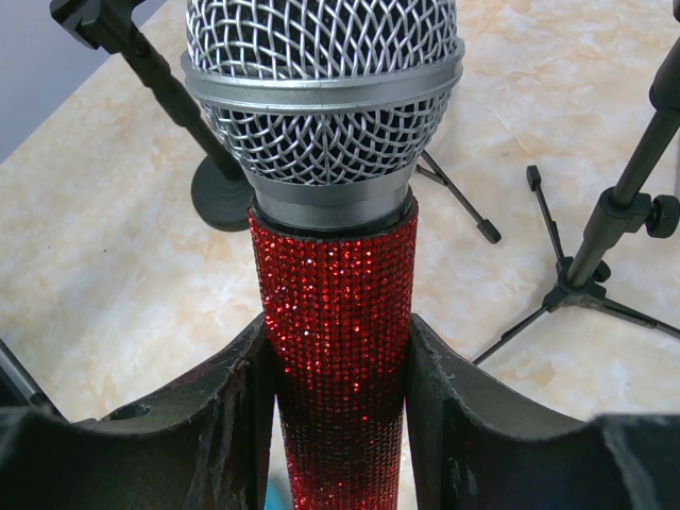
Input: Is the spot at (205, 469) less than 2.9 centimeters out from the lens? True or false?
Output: false
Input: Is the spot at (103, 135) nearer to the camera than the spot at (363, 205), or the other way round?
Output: the spot at (363, 205)
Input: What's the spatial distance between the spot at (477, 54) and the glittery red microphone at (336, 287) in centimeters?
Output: 47.2 centimeters
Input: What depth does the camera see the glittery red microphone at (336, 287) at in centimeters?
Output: 9.6 centimeters
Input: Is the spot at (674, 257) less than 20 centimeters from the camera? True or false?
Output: false
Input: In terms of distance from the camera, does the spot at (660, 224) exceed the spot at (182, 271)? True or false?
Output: false
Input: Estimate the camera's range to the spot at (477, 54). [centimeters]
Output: 48.5 centimeters
